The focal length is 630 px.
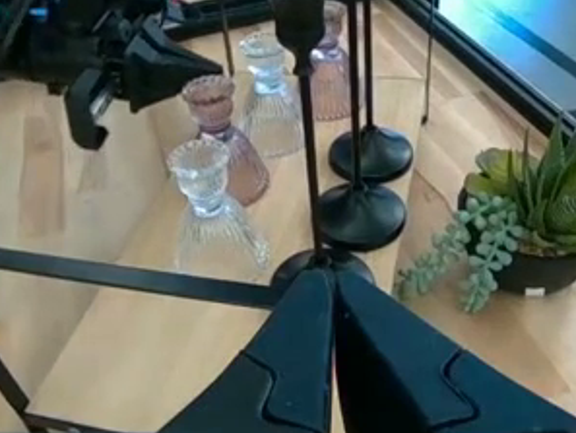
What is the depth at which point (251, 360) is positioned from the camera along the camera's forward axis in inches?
2.89

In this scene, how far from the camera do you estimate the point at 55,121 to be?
702 millimetres

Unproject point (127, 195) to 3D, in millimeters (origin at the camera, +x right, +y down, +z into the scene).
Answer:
(-150, -20, 588)

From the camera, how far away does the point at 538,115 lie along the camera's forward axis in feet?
1.991

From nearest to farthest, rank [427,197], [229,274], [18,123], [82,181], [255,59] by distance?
[229,274]
[255,59]
[427,197]
[82,181]
[18,123]

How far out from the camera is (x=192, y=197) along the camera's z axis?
392 millimetres

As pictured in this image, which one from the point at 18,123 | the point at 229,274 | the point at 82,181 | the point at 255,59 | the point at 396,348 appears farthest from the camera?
the point at 18,123

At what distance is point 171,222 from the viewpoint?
487 mm

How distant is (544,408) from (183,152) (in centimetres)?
34.9

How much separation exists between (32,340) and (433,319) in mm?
293

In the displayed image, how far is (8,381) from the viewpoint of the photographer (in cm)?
34.8

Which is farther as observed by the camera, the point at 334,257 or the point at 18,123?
the point at 18,123

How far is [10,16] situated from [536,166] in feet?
1.296

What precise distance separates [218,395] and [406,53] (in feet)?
2.399

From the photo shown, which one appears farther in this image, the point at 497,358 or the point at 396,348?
the point at 497,358

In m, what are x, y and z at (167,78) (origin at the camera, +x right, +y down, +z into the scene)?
(-0.097, -0.112, 0.508)

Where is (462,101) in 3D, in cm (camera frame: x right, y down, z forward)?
(18.2, -11.9, 65.7)

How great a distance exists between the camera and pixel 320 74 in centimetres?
56.4

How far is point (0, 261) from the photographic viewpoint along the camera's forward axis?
0.270m

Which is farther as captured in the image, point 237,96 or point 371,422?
point 237,96

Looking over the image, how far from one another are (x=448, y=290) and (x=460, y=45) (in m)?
0.366

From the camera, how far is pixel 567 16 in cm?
258.8

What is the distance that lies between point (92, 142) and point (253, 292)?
0.285 metres
